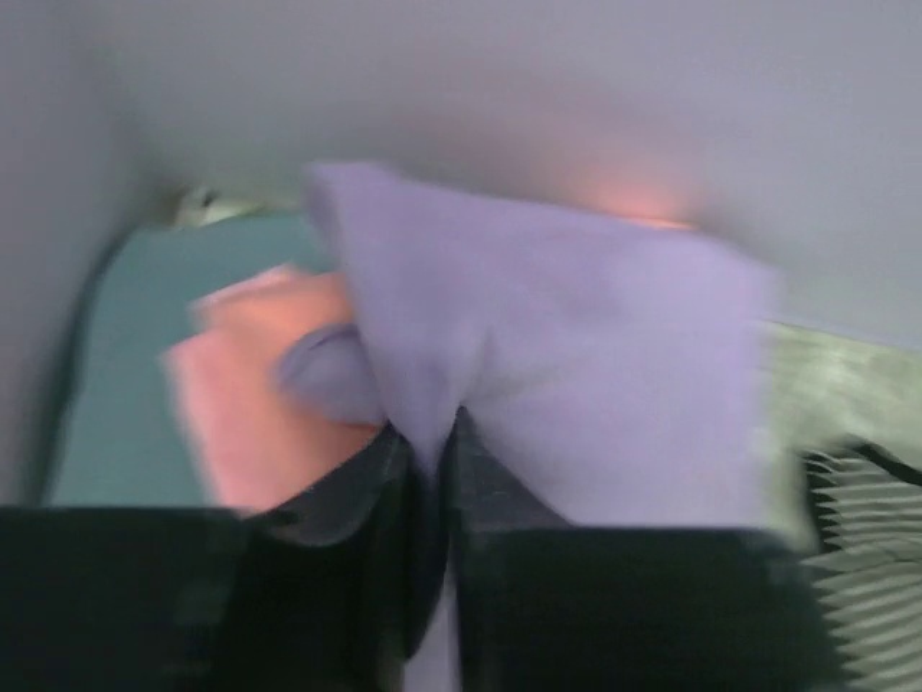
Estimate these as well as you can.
* **the striped cloth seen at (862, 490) left/right from fingers:** right by 28.9 centimetres
* **remaining stroke from the jaw tips to the striped cloth:** 9.6 centimetres
